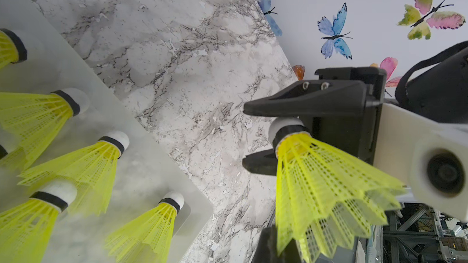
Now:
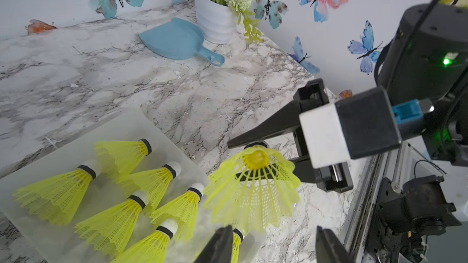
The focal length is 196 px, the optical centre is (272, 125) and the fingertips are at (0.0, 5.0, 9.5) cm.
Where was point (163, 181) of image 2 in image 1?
[54, 119]
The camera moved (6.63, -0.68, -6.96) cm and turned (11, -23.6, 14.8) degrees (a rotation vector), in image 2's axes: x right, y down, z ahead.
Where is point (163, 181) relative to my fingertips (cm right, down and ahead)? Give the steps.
Match in image 1: (54, 119)
Lens distortion: small
With the camera's turn undone = (54, 119) rotated by (-11, 23.6, -14.8) degrees = (187, 187)
Shift in x = 187 - 163 = 24 px
Pixels from centre = 187 - 272 = -85 px
Depth = (focal length * move right - pixels from centre * move ahead) / shift = (196 * 6.63 - (-85) * (-6.96)) / 24 = (1299.48 - 591.6) / 24 = 707.88 / 24 = 29.5 cm
Right of the camera: about -16.6 cm
Down from the camera: about 7.9 cm
From the fingertips = (right, down, depth) - fingertips = (-16.6, 7.9, 29.5) - (0.0, 5.0, 9.5) = (-16.6, 2.9, 20.0) cm
Between the fingers? no
